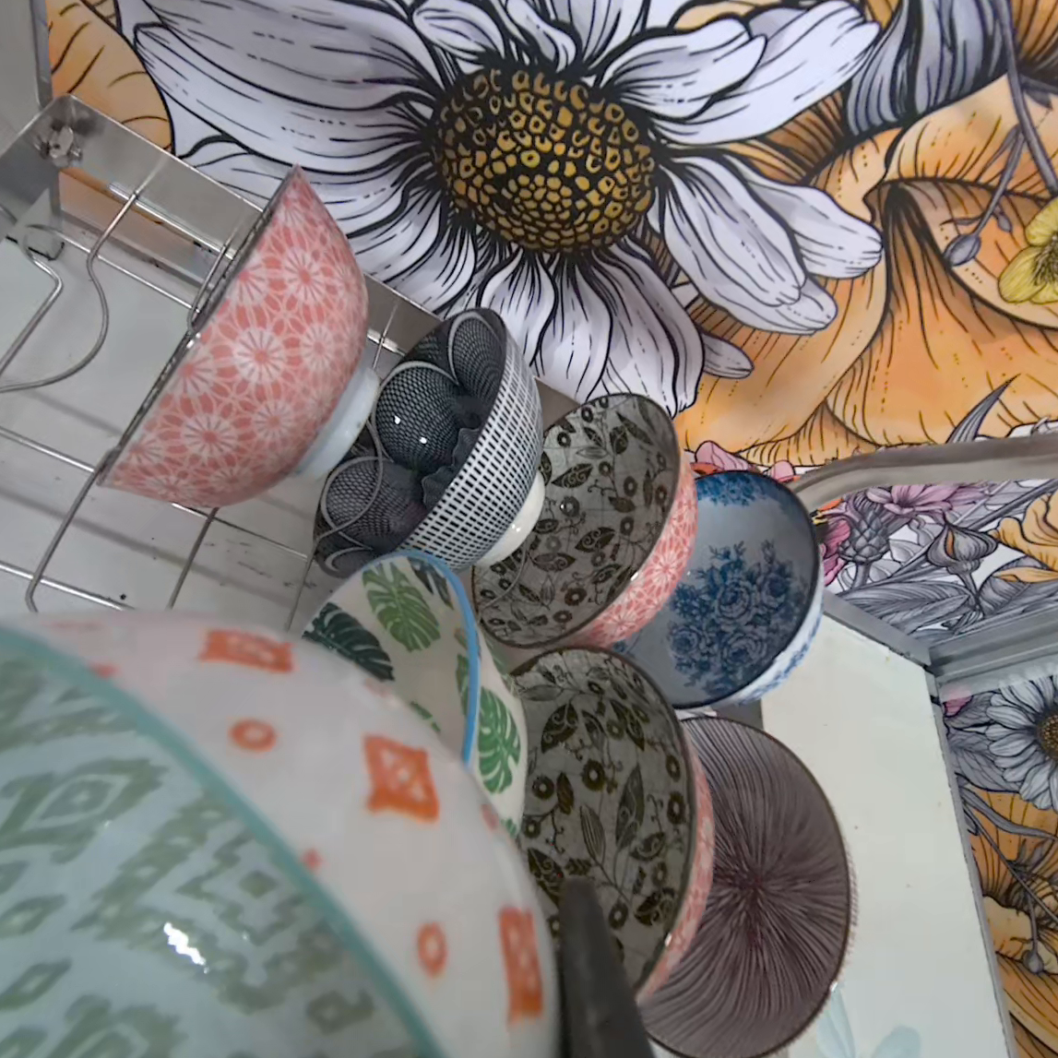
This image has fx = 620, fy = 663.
### Would turning the camera to the left make the blue-white bowl seen at (726, 639) drift toward the edge of the frame?
yes

### Which side edge, left or right, would the pink bowl seen at (258, 374) leave the frame through if it took the shortest horizontal path out?
left

